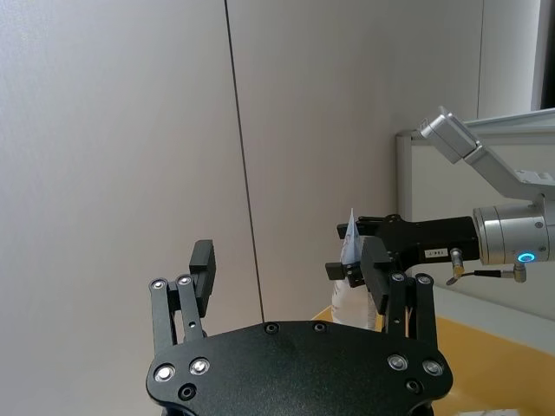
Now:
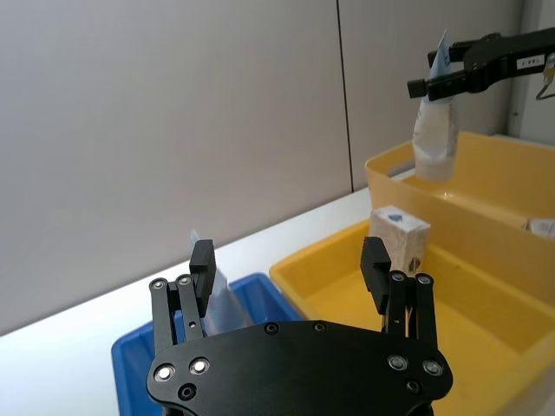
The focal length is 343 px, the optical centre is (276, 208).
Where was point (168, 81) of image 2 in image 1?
[42, 268]
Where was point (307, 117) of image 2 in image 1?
[217, 285]
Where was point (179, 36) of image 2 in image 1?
[64, 216]
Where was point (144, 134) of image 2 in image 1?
out of view
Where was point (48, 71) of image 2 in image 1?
out of view
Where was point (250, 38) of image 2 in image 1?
[153, 211]
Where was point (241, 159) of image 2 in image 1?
[137, 345]
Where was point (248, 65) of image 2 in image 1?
[150, 239]
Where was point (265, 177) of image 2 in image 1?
hidden
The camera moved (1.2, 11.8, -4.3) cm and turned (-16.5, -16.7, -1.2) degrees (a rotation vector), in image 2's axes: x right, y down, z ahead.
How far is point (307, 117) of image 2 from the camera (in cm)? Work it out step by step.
Match in image 1: (217, 285)
Lens distortion: small
With the camera's turn undone = (217, 285) rotated by (16.5, 16.7, 1.2) degrees = (318, 184)
Shift in y = 184 − 117 = 67 px
Pixels from centre = 184 − 208 = -24 px
Depth = (focal length × move down − pixels from centre × move ahead) / shift = (343 × 11.8 − (-24) × (-4.3)) / 67 = (4047.4 − 103.2) / 67 = 3944.2 / 67 = 58.9 cm
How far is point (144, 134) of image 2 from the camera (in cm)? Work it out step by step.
Match in image 1: out of view, so can't triangulate
Depth ≈ 46.6 cm
